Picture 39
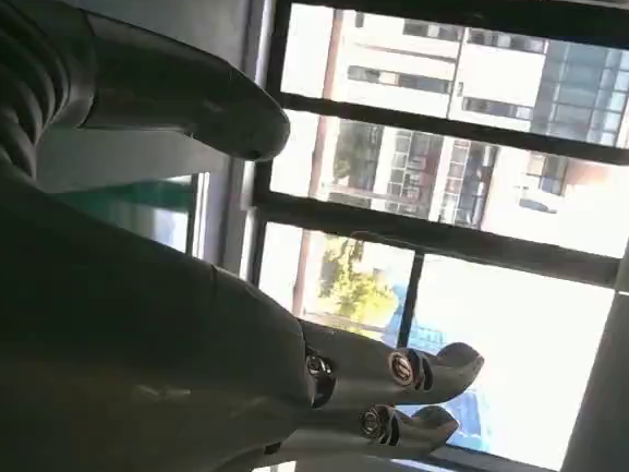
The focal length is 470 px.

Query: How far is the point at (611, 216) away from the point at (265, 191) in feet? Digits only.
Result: 5.3
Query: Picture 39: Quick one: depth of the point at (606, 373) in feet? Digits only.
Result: 6.7
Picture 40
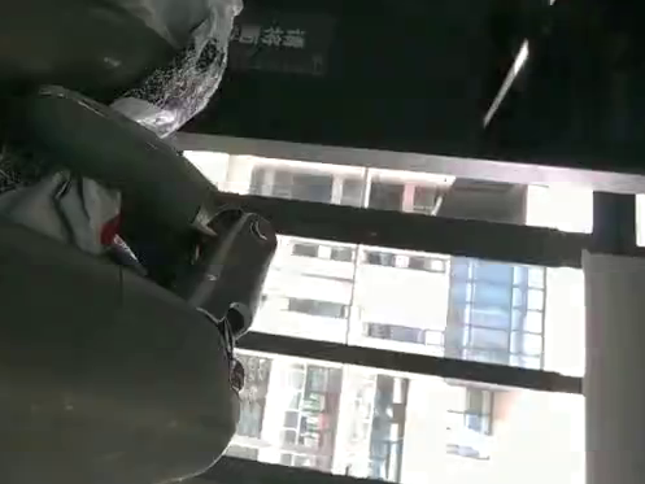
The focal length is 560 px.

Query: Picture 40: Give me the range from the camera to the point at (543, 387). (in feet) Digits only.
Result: 7.1
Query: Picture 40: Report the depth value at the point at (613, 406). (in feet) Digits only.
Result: 6.7
